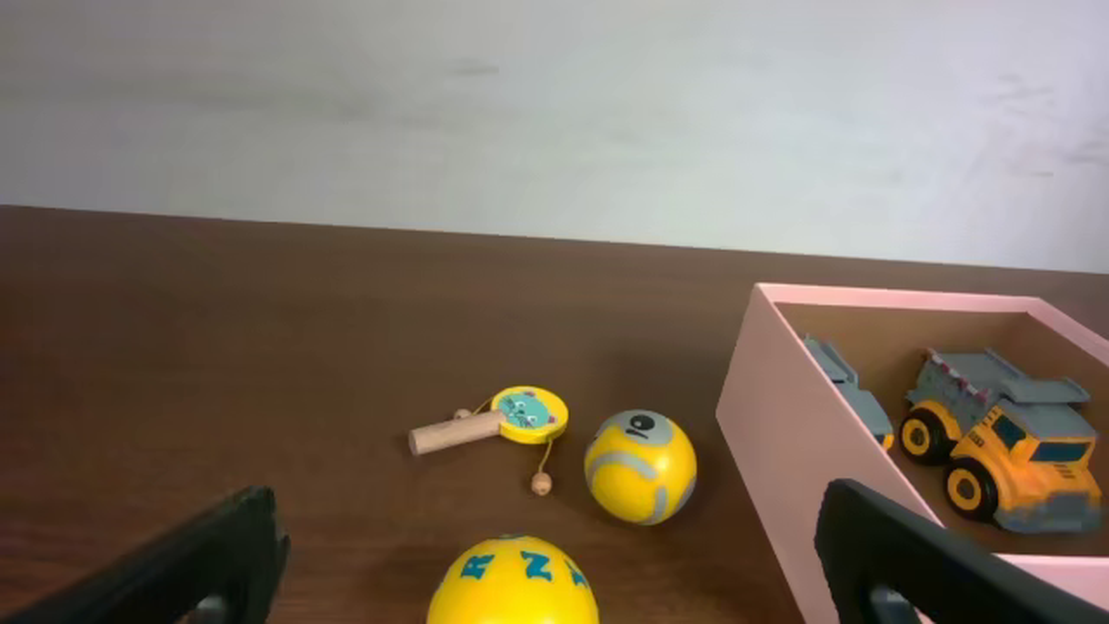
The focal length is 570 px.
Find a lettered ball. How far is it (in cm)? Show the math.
Position in the image: (642, 460)
Endpoints: (595, 440), (689, 495)
Span in the image = √((689 − 595)² + (495 − 440)²) = 109 px
True span ≈ 5.4 cm
Distance = focal length × true span / span in the image = 570 × 5.4 / 109 = 28.2 cm
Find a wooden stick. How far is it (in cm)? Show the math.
Position in the image: (437, 435)
Endpoints: (409, 443), (503, 420)
Span in the image = √((503 − 409)² + (443 − 420)²) = 97 px
True span ≈ 5.8 cm
Distance = focal length × true span / span in the image = 570 × 5.8 / 97 = 34.1 cm
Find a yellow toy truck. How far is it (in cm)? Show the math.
Position in the image: (995, 423)
Endpoints: (985, 521), (1029, 376)
Span in the image = √((1029 − 985)² + (521 − 376)²) = 152 px
True span ≈ 8.5 cm
Distance = focal length × true span / span in the image = 570 × 8.5 / 152 = 31.9 cm
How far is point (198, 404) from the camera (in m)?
0.350
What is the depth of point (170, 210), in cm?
58.0
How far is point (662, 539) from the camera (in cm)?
29.5
